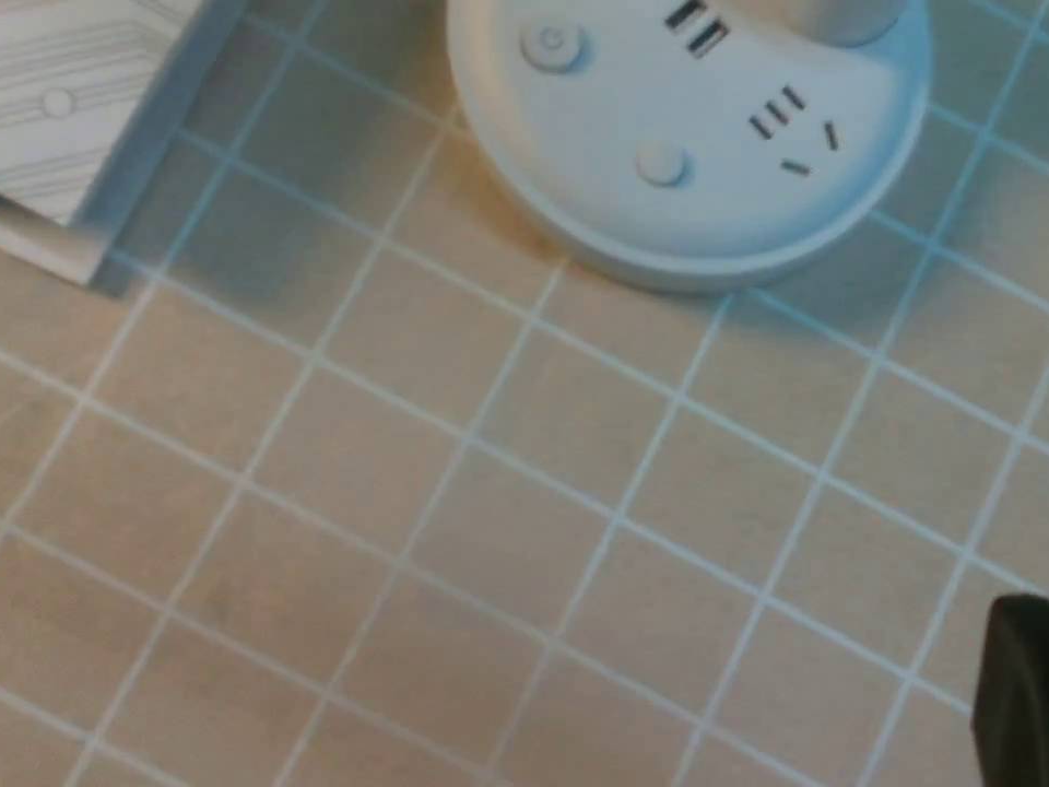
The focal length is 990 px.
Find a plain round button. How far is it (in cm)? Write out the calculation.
Location: (552, 34)
Edge pixels: (521, 43), (581, 43)
Size in pixels = 581 − 521 = 60 px
Real size ≈ 1.6 cm
Depth = focal length × real size / size in pixels = 990 × 1.6 / 60 = 26.4 cm
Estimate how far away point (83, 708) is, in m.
0.26
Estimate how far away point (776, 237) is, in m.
0.27
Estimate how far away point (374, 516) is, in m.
0.28
